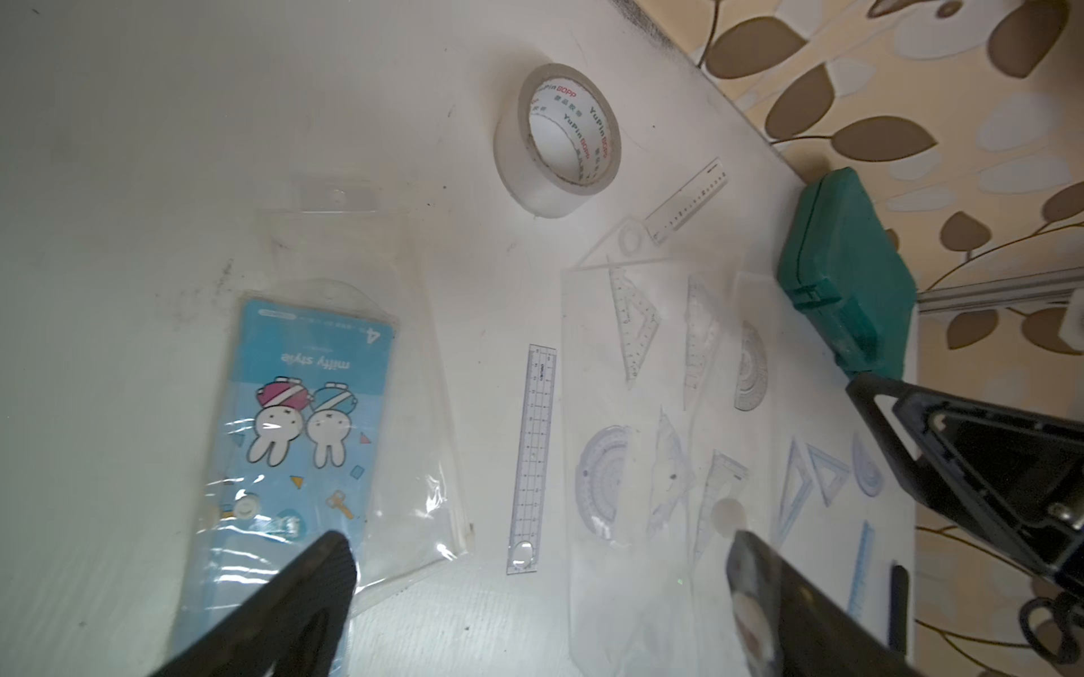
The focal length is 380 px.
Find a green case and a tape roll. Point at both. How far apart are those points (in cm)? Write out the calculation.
Green case: at (844, 276), depth ≈ 46.5 cm
Tape roll: at (559, 137), depth ≈ 34.1 cm
Gap in the image plane ≈ 37.2 cm
Depth gap = 46.5 - 34.1 = 12.4 cm
Straight-line distance = √(gap in the image plane² + depth gap²) = √(37.2² + 12.4²) = 39.2 cm
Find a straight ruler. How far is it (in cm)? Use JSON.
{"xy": [525, 534], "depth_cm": 28.8}
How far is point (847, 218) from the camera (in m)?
0.482
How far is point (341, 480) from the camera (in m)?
0.232
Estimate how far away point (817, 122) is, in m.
0.504
